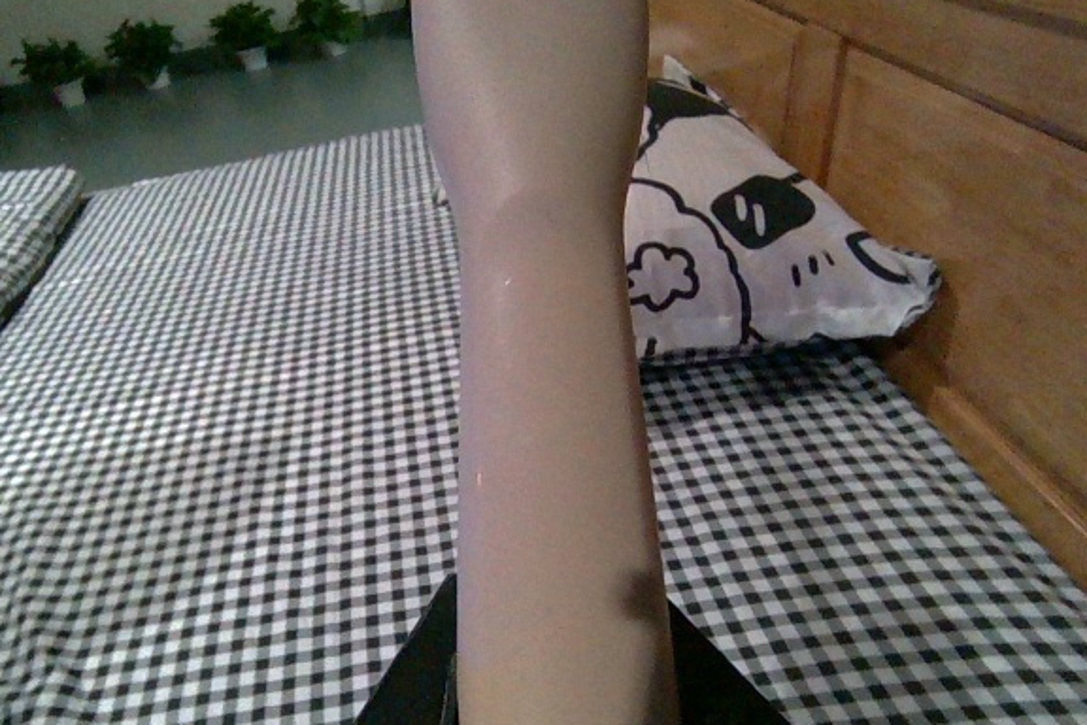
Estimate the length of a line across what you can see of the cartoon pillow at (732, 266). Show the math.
True size ≈ 20.8 cm
Edge pixels: (662, 357), (803, 177)
Size in the image = √((803 - 662)² + (357 - 177)²) = 229 px
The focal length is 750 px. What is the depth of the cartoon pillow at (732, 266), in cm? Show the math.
Distance from the camera = focal length × true size / size in the image = 750 × 20.8 / 229 = 68.1 cm
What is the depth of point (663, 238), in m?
0.644
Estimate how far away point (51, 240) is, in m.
1.197
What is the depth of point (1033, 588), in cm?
50.2
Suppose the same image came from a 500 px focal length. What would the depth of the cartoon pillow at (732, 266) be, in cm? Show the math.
Distance from the camera = focal length × true size / size in the image = 500 × 20.8 / 229 = 45.4 cm
